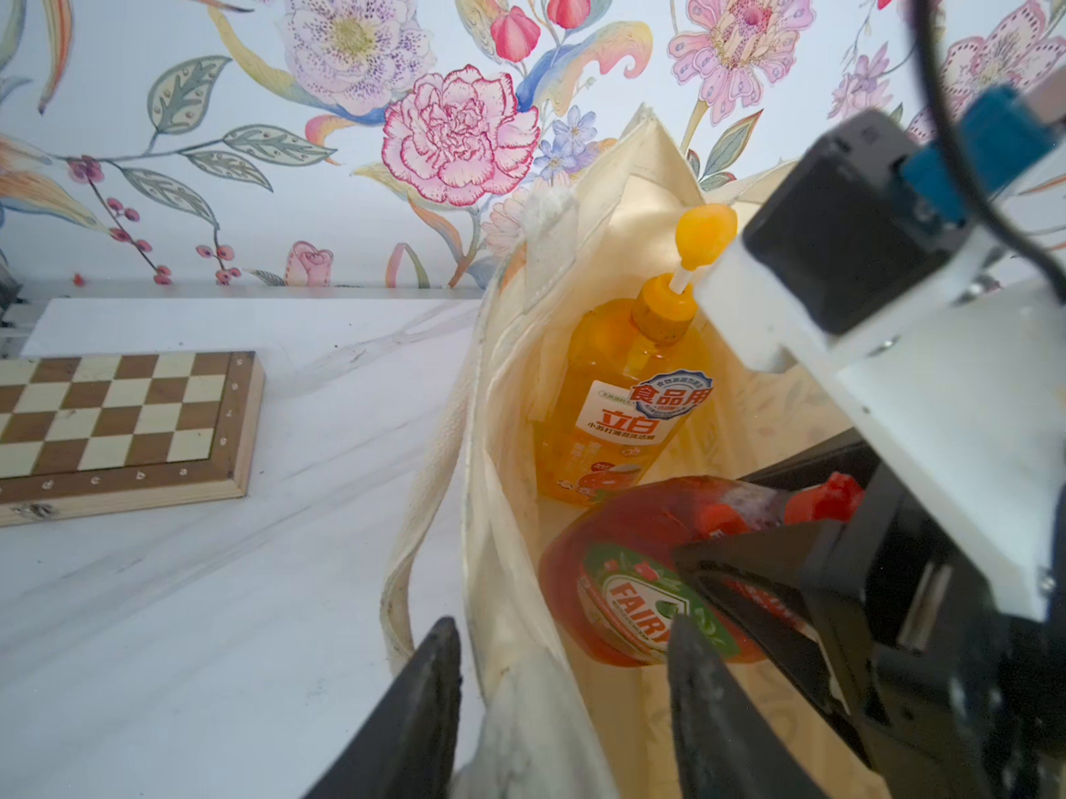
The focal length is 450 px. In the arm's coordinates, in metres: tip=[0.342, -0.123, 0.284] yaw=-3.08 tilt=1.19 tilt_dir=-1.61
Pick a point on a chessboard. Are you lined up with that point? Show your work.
Chessboard: pixel (99, 434)
Where the gripper would land if lowered straight down: (566, 642)
Offset right in the picture ≈ -0.296 m
Offset up in the picture ≈ 0.170 m
Picture right, in the arm's axes = (cos(yaw), sin(yaw)) = (cos(-3.08), sin(-3.08)) = (-0.998, -0.062)
Picture up, in the arm's axes = (-sin(yaw), cos(yaw)) = (0.062, -0.998)
Move = offset right × picture right + offset up × picture up = -0.296 × (-0.998, -0.062) + 0.170 × (0.062, -0.998) = (0.306, -0.151) m
New position = tip + move = (0.342, -0.123) + (0.306, -0.151) = (0.648, -0.274) m
Distance to move = √(0.306² + (-0.151)²) = 0.341 m
Lined up (within 0.02 m)? 0.341 ≥ 0.02, so no
